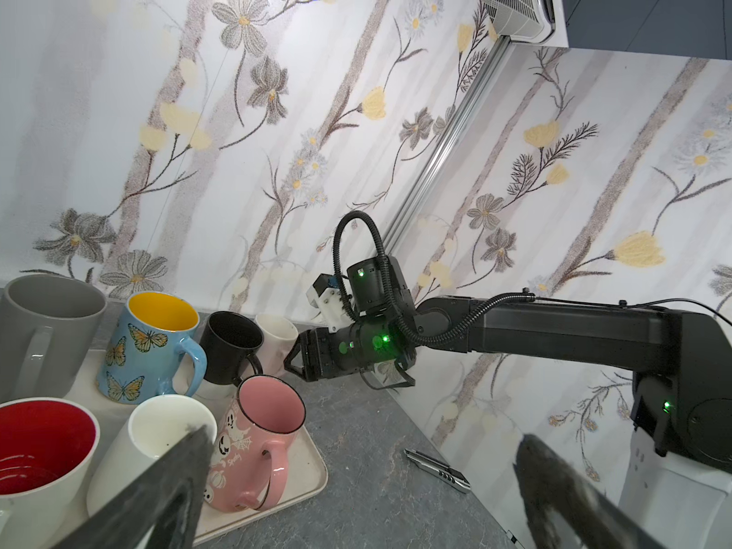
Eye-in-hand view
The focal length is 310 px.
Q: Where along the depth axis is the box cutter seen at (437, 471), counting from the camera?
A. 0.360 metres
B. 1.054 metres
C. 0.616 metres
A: C. 0.616 metres
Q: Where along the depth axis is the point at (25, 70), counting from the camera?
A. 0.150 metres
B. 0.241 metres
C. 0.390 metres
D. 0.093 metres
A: C. 0.390 metres
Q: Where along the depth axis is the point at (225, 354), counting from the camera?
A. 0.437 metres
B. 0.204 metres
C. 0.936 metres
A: A. 0.437 metres
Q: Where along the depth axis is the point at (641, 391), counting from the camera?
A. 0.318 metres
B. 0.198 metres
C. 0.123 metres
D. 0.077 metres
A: A. 0.318 metres
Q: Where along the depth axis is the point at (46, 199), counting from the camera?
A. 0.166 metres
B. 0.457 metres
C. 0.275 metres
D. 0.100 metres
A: B. 0.457 metres
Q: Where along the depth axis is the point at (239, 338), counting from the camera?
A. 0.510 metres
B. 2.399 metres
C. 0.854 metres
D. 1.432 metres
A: A. 0.510 metres
